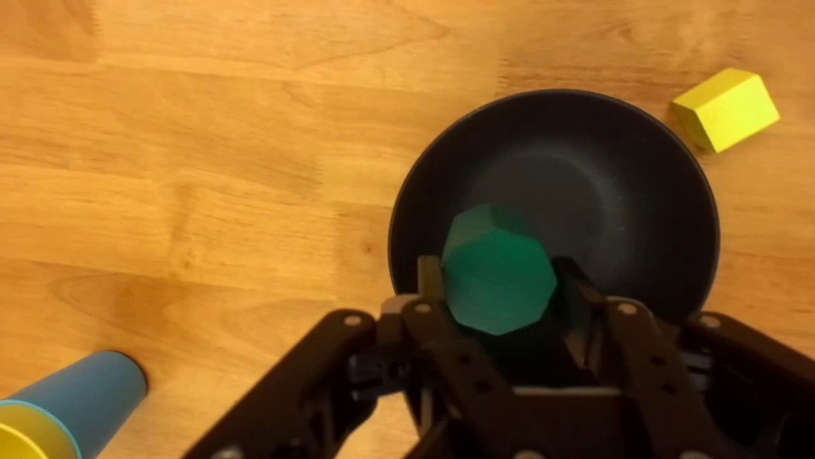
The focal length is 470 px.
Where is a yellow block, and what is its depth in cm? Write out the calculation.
Position in the image: (732, 111)
Edges: (705, 80), (739, 142)
Span in the image = sqrt((739 - 705)^2 + (142 - 80)^2) = 71 px
True span: about 4.1 cm
Distance = focal length * true span / span in the image = 470 * 4.1 / 71 = 27.1 cm
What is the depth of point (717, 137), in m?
0.256
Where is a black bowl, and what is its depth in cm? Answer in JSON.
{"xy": [553, 184], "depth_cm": 30.1}
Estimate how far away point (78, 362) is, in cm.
37.2
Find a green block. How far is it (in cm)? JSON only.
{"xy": [500, 299], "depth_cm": 15.8}
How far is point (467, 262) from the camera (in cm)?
15.7
